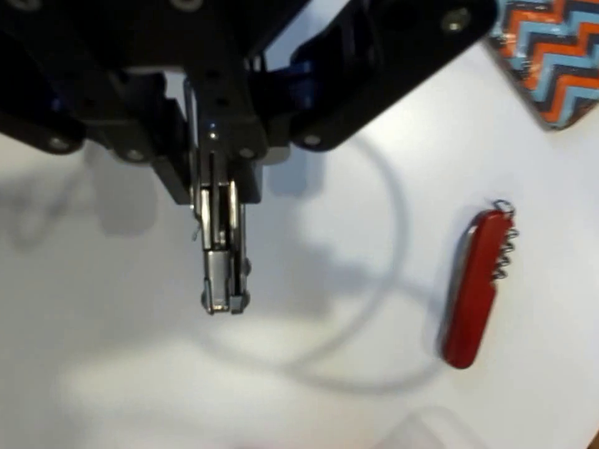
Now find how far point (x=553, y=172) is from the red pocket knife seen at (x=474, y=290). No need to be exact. 83 mm
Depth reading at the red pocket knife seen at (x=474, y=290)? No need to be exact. 254 mm
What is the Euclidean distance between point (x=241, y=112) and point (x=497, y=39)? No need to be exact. 209 mm
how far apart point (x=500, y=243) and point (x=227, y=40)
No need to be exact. 217 mm
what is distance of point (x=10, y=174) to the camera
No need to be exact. 278 mm
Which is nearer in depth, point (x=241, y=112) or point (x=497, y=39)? point (x=241, y=112)
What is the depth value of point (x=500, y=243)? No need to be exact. 252 mm
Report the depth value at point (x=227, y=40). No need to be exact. 78 mm
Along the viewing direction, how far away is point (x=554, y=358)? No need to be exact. 269 mm
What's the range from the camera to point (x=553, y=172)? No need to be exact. 262 mm
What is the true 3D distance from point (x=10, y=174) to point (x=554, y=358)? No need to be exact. 343 mm
